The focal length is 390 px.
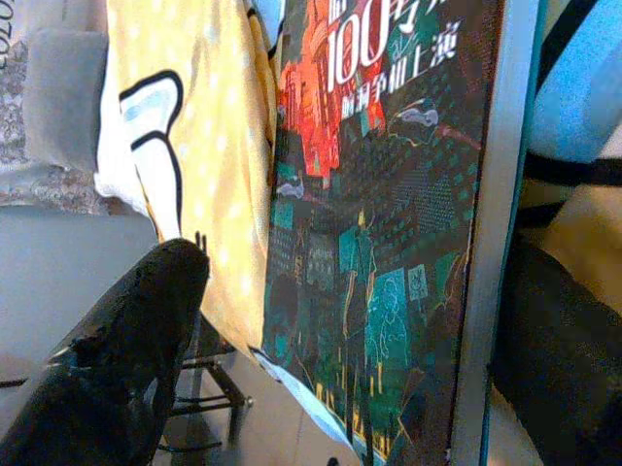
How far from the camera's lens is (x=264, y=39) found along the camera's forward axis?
0.694ft

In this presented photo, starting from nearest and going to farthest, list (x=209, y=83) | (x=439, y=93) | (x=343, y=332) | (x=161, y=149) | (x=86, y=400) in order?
1. (x=86, y=400)
2. (x=439, y=93)
3. (x=343, y=332)
4. (x=209, y=83)
5. (x=161, y=149)

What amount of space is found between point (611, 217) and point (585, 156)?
0.015 m

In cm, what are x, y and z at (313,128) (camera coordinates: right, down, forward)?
(0.1, -3.9, 15.2)

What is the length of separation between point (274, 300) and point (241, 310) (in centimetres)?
3.9

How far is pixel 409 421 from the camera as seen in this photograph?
0.091 m

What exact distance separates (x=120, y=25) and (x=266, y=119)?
6.55 inches

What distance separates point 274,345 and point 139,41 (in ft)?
0.744

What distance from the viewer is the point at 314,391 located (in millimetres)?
155

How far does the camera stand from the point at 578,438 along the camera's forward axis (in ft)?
0.206

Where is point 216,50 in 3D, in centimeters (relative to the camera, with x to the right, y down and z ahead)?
(-5.3, -10.2, 22.2)

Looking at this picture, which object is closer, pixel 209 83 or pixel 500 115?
pixel 500 115

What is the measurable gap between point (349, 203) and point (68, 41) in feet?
3.865

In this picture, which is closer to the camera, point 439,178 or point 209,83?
point 439,178

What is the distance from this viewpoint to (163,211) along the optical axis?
28.7 cm

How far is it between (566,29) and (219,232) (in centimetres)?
18.6

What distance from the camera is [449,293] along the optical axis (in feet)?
0.266

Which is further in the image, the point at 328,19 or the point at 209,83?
the point at 209,83

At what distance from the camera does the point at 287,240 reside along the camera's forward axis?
0.177m

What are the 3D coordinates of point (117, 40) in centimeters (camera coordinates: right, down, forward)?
(-14.3, -14.1, 29.1)

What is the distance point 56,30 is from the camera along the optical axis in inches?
39.62

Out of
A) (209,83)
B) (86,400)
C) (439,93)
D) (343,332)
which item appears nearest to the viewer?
(86,400)

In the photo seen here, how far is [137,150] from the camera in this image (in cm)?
30.2
